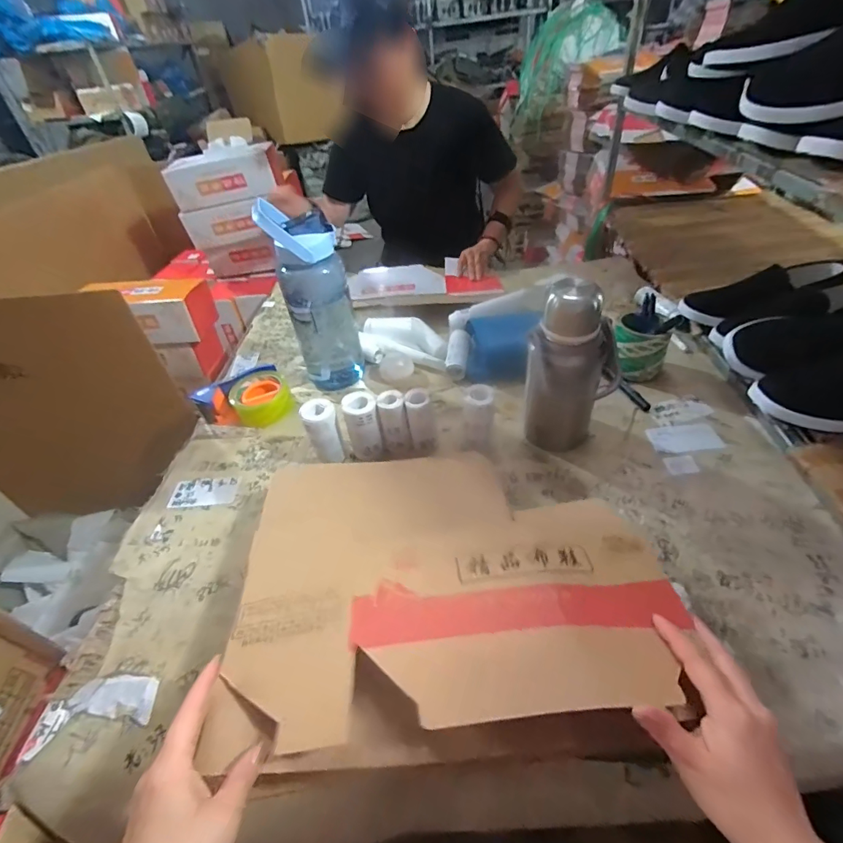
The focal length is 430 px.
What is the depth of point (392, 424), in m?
0.62
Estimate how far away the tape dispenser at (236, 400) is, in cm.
76.1
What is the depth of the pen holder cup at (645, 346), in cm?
73.6
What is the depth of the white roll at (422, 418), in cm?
63.8
